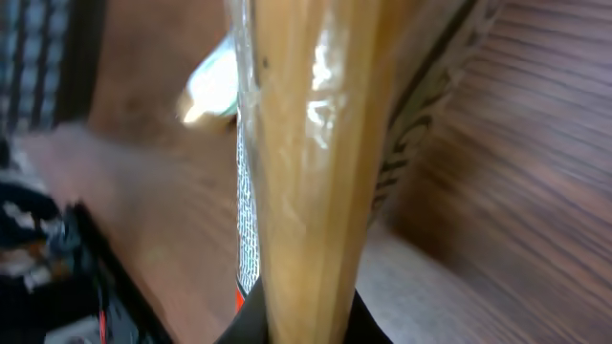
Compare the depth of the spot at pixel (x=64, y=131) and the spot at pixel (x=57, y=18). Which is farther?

the spot at pixel (x=64, y=131)

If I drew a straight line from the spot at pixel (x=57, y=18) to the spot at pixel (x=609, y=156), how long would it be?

529 mm

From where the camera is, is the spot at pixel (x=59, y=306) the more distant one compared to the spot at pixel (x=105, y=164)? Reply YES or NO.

NO

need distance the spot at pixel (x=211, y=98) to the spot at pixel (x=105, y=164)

282 mm

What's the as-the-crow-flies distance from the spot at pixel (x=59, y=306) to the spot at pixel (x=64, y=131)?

292 mm

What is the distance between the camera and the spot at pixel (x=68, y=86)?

415 mm

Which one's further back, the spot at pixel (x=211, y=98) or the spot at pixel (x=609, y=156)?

the spot at pixel (x=211, y=98)

